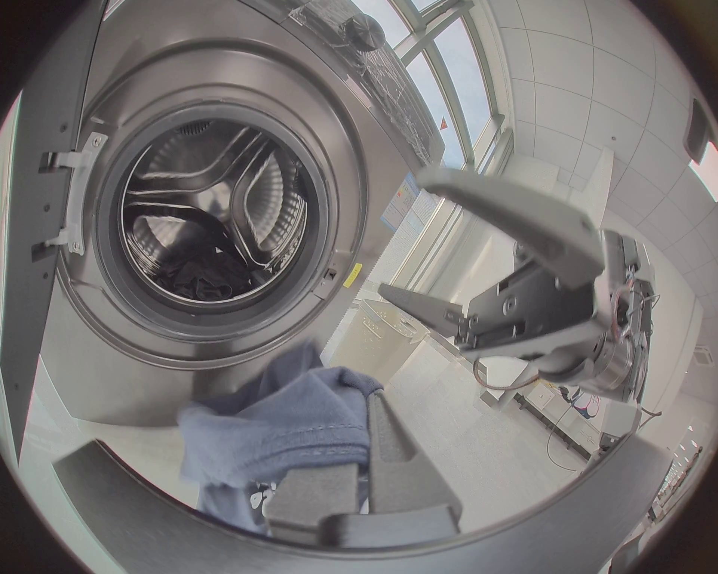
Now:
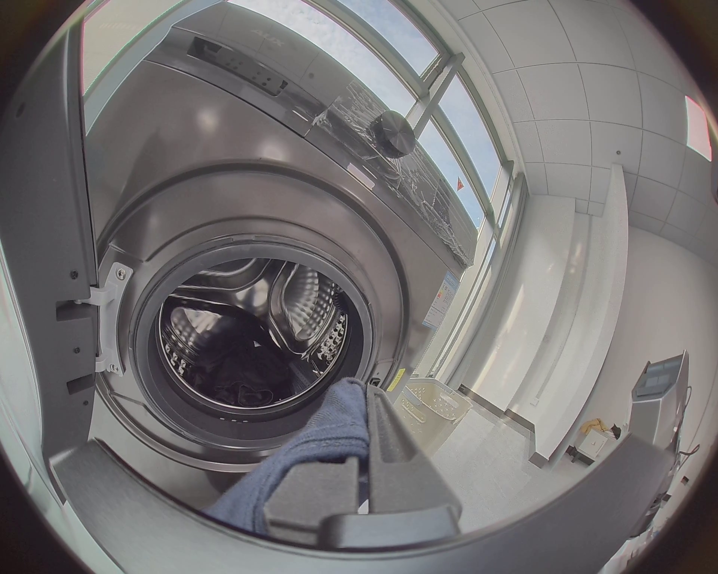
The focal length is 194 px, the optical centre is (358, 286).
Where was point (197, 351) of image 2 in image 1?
[160, 264]
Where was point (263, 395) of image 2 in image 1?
[222, 291]
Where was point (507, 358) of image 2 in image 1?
[468, 301]
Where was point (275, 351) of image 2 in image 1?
[237, 258]
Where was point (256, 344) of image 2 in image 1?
[218, 250]
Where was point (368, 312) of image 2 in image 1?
[325, 189]
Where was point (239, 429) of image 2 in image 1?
[196, 320]
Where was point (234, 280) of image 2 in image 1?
[199, 180]
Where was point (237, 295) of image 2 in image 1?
[201, 197]
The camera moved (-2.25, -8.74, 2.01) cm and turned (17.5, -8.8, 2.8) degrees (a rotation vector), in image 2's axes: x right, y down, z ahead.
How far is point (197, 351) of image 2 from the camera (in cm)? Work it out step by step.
In image 1: (160, 264)
Lens distortion: too large to triangulate
Depth ≈ 38.4 cm
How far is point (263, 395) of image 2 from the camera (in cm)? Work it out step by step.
In image 1: (222, 291)
Lens distortion: too large to triangulate
Depth ≈ 32.5 cm
